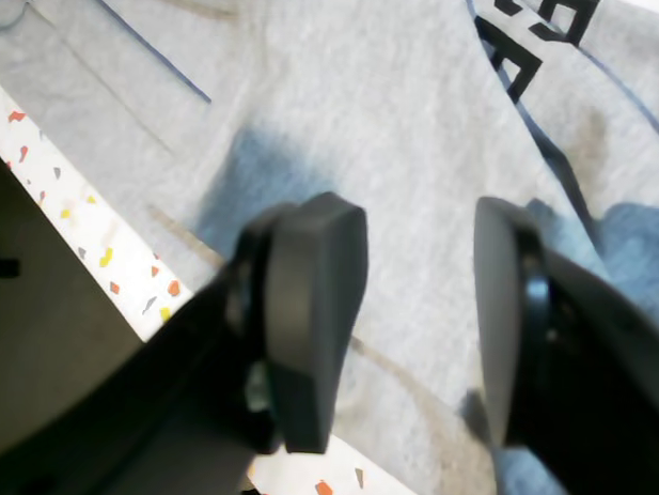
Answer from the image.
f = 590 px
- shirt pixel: (x=355, y=79)
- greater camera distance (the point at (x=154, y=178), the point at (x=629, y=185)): the point at (x=154, y=178)
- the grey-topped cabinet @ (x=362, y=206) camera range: grey-topped cabinet not visible
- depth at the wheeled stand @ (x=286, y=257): not visible
